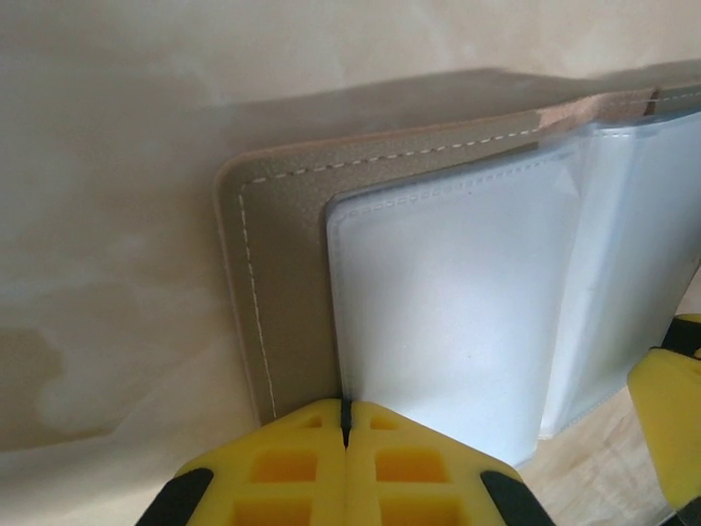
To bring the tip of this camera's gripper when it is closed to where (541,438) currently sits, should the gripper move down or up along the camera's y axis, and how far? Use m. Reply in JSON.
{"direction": "down", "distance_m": 0.030}

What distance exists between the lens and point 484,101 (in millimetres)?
81

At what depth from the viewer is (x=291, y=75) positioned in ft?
0.20

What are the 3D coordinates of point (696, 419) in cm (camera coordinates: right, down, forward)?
(9.5, 4.1, 11.4)

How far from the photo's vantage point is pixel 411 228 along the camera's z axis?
0.256 feet

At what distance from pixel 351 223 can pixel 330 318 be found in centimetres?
1.9

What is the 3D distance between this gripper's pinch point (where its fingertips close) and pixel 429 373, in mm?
21

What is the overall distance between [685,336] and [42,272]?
189 millimetres

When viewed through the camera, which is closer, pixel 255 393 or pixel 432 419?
pixel 255 393

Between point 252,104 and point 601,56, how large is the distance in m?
0.08

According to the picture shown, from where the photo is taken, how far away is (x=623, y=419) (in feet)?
0.63

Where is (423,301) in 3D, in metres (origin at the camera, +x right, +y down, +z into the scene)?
(0.016, 0.007, 0.086)

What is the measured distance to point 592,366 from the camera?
13.5cm

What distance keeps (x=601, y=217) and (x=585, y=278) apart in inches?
0.68

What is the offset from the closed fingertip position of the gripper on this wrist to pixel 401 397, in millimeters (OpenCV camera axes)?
(12, -5, 2)

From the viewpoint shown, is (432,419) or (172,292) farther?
(432,419)

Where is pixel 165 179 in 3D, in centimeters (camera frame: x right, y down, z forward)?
(-2.5, -1.2, 6.1)

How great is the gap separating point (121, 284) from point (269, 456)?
1.41 inches

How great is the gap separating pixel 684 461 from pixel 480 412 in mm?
59

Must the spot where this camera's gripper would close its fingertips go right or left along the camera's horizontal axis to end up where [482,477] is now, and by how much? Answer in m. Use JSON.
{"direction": "right", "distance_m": 0.019}

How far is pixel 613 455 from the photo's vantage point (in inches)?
8.24

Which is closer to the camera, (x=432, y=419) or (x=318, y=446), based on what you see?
(x=318, y=446)

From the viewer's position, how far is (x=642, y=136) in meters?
0.10

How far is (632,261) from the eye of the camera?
117mm

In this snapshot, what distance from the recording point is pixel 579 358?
129 mm
